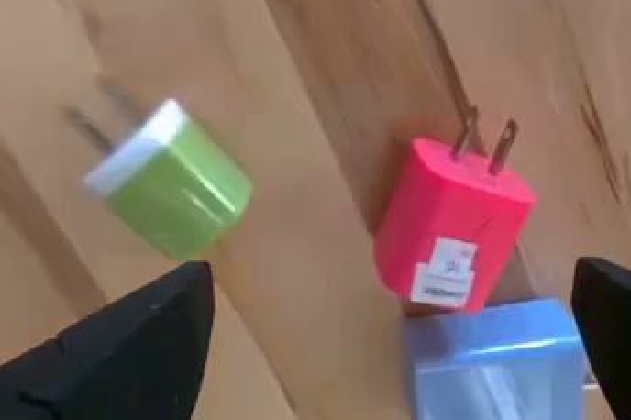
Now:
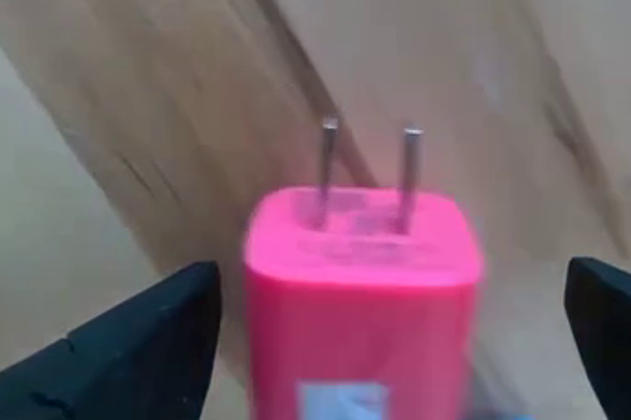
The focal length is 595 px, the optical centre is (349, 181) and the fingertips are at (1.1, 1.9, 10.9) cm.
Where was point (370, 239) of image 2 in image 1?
[480, 174]
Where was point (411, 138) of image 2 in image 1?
[507, 137]
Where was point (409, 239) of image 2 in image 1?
[498, 180]
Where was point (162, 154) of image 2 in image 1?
[363, 116]
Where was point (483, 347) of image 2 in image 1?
[530, 250]
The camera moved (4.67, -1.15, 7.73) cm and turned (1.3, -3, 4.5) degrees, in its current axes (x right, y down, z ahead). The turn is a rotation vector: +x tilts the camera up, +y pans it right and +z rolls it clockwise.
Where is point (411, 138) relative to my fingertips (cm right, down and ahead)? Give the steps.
Match in image 1: (507, 137)
Lens distortion: small
Corrected for the turn = (507, 137) rotated by (-1.3, 3, -4.5) degrees = (537, 136)
Disparity in x = 537 − 411 = 126 px
Pixels from centre = 537 − 349 = 188 px
Depth = (focal length × move right − pixels from centre × move ahead) ÷ disparity = (595 × 4.67 − 188 × 7.73) ÷ 126 = (2778.65 − 1453.24) ÷ 126 = 1325.41 ÷ 126 = 10.5 cm
Right of the camera = (x − centre x) × depth ÷ focal length = (411 − 349) × 10.5 ÷ 595 = 1.1 cm
Down from the camera = (y − centre y) × depth ÷ focal length = (138 − 181) × 10.5 ÷ 595 = -0.8 cm
From the fingertips = (right, down, depth) − fingertips = (1.1, -0.8, 10.5) − (1.1, 1.9, 10.9) = (0.0, -2.7, -0.4) cm
Between the fingers? no
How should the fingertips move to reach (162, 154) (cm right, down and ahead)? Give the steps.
Match in image 1: (363, 116)
Lens distortion: small
Corrected for the turn = (363, 116) rotated by (-1.3, 3, -4.5) degrees = (390, 127)
Disparity in x = 390 − 162 = 228 px
Pixels from centre = 390 − 349 = 41 px
Depth = (focal length × move right − pixels from centre × move ahead) ÷ disparity = (595 × 4.67 − 41 × 7.73) ÷ 228 = (2778.65 − 316.93) ÷ 228 = 2461.72 ÷ 228 = 10.8 cm
Right of the camera = (x − centre x) × depth ÷ focal length = (162 − 349) × 10.8 ÷ 595 = -3.4 cm
Down from the camera = (y − centre y) × depth ÷ focal length = (154 − 181) × 10.8 ÷ 595 = -0.5 cm
From the fingertips = (right, down, depth) − fingertips = (-3.4, -0.5, 10.8) − (1.1, 1.9, 10.9) = (-4.5, -2.4, -0.1) cm
Between the fingers? no
